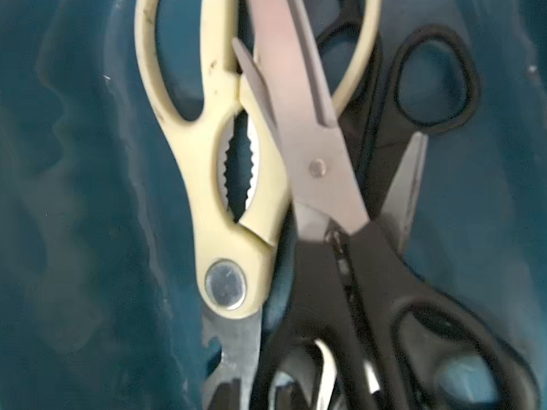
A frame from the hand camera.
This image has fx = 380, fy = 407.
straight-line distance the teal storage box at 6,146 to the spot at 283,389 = 9 cm
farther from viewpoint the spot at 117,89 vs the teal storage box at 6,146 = the spot at 117,89
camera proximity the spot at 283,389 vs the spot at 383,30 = the spot at 283,389
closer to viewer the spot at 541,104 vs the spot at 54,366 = the spot at 54,366
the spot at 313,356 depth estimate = 11 cm
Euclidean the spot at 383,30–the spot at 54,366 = 13 cm
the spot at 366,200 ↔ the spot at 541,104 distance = 6 cm
